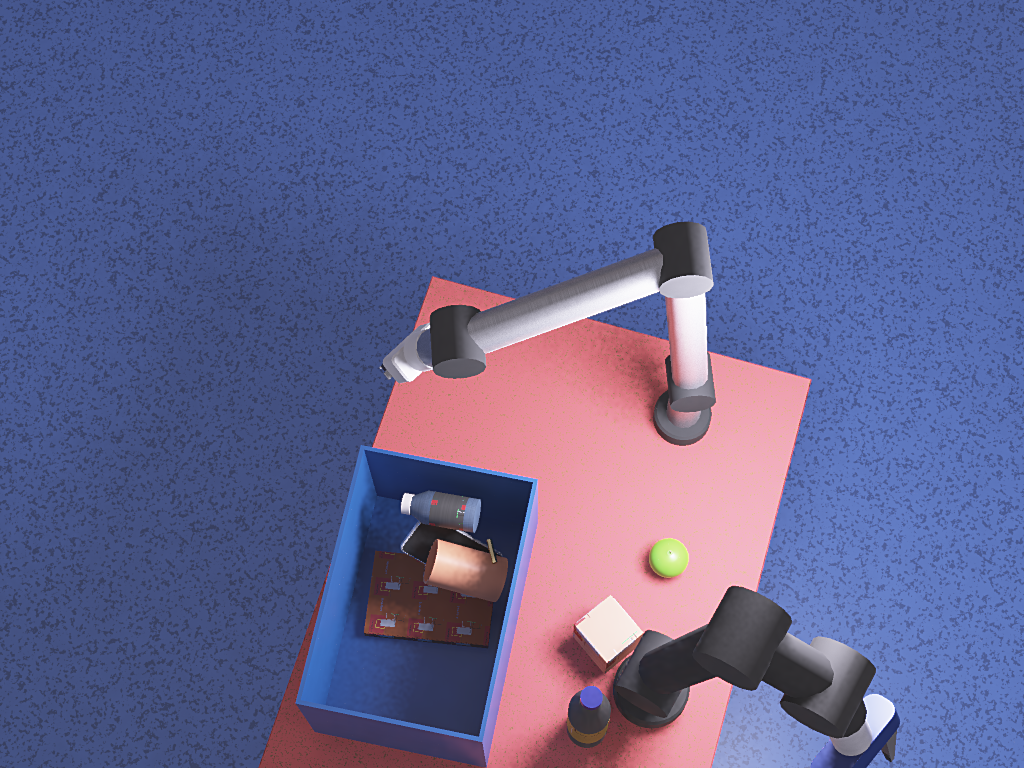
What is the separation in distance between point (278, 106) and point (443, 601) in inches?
62.57

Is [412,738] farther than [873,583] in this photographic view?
No

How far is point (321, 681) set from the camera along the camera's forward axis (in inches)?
96.70

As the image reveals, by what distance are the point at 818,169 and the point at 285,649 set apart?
60.23 inches

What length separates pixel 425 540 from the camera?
250.8 centimetres

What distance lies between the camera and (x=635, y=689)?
2370 millimetres

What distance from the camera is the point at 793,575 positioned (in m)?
3.368

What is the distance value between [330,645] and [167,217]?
1.491 metres

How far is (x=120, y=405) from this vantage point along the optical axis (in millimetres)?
3518

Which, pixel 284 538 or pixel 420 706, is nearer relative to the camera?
pixel 420 706

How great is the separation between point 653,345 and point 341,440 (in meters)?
0.959

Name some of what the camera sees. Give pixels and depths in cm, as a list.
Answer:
- mug [465, 571]: 245.5 cm
- bottle [443, 510]: 244.3 cm

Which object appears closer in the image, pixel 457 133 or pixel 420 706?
pixel 420 706

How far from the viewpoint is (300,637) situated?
131.27 inches

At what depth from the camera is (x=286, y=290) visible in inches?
142.11

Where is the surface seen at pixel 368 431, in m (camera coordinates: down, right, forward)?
(0.097, -0.294, 3.490)

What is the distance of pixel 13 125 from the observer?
12.355 feet

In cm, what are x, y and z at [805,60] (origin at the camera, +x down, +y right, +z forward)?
(-72.3, 65.6, 380.2)
